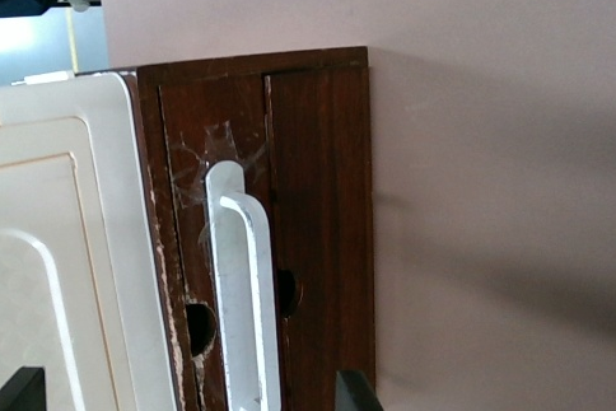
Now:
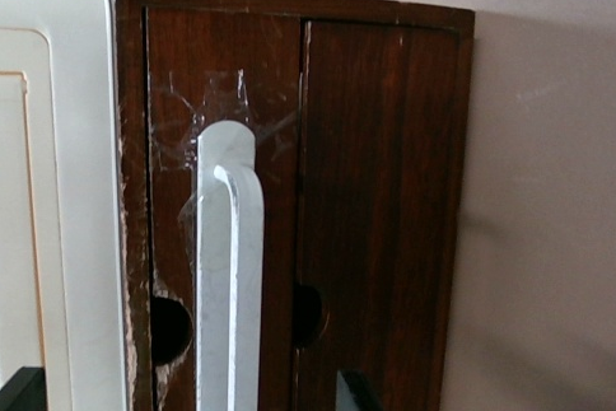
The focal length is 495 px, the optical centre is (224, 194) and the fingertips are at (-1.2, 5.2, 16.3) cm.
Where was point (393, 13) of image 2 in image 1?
[319, 58]
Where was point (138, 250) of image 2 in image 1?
[173, 272]
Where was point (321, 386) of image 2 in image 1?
[304, 340]
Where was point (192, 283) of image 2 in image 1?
[213, 287]
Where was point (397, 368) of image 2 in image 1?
[348, 314]
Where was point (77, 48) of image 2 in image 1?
[108, 125]
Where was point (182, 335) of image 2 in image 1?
[205, 328]
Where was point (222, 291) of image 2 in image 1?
[235, 288]
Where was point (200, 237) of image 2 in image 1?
[215, 252]
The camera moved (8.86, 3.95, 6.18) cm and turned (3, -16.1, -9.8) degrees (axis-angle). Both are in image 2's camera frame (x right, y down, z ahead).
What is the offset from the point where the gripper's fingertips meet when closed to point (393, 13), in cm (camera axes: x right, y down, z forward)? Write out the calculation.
Same point in image 1: (319, 58)
Lens distortion: small
Without the rotation = (319, 58) rotated by (-3, 16.1, 9.8) degrees = (496, 105)
Parallax in x = 496 - 393 = 103 px
Pixels from centre = 496 - 224 = 272 px
Depth = (focal length × move right - pixels from centre × move ahead) / parallax = (495 × 8.86 - 272 × 6.18) / 103 = (4385.7 - 1680.96) / 103 = 2704.74 / 103 = 26.3 cm
Right of the camera = (x - centre x) × depth / focal length = (393 - 224) × 26.3 / 495 = 9.0 cm
Down from the camera = (y - centre y) × depth / focal length = (13 - 194) × 26.3 / 495 = -9.6 cm
Offset = (right, down, depth) - fingertips = (9.0, -9.6, 26.3) - (-1.2, 5.2, 16.3) = (10.2, -14.8, 10.0) cm
Is that point where the fingertips would close? no
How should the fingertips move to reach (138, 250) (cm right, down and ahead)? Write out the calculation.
Same point in image 1: (173, 272)
Lens distortion: small
Without the rotation = (173, 272) rotated by (-3, 16.1, 9.8) degrees = (298, 302)
Parallax in x = 298 - 138 = 160 px
Pixels from centre = 298 - 224 = 74 px
Depth = (focal length × move right - pixels from centre × move ahead) / parallax = (495 × 8.86 - 74 × 6.18) / 160 = (4385.7 - 457.32) / 160 = 3928.38 / 160 = 24.6 cm
Right of the camera = (x - centre x) × depth / focal length = (138 - 224) × 24.6 / 495 = -4.3 cm
Down from the camera = (y - centre y) × depth / focal length = (250 - 194) × 24.6 / 495 = 2.8 cm
Offset = (right, down, depth) - fingertips = (-4.3, 2.8, 24.6) - (-1.2, 5.2, 16.3) = (-3.1, -2.4, 8.3) cm
Is that point where the fingertips would close? no
